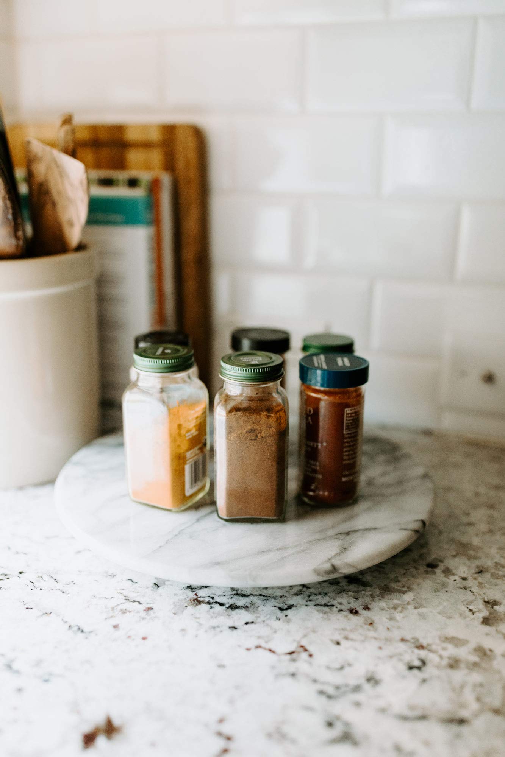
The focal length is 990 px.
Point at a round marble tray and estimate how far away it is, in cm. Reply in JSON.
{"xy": [246, 542], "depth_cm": 64.7}
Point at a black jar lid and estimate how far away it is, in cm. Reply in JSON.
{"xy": [333, 370], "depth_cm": 66.5}
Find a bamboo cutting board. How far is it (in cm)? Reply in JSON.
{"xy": [187, 197], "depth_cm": 88.8}
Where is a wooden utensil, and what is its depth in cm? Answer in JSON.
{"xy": [56, 199], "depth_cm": 74.1}
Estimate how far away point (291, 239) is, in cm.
88.8
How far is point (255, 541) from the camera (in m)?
0.65
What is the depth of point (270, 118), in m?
0.86
